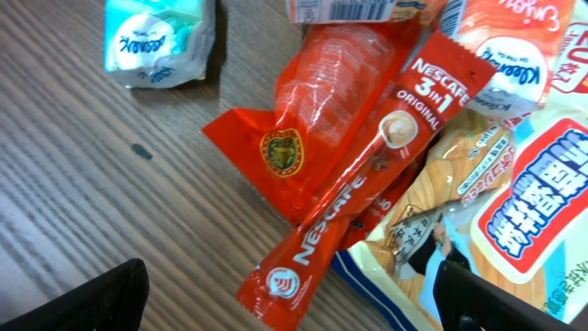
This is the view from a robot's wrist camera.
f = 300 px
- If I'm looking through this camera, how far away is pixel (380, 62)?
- 15.2 centimetres, roughly.
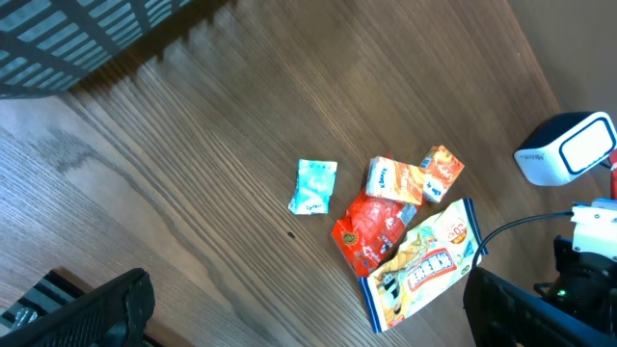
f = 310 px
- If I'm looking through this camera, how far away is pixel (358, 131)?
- 44.7 centimetres, roughly.
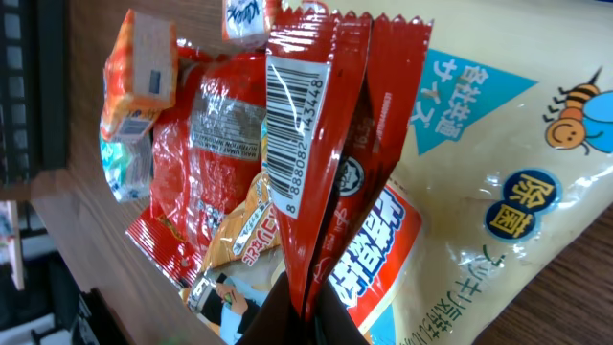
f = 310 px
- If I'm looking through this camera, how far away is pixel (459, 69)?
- 8.2 centimetres, roughly.
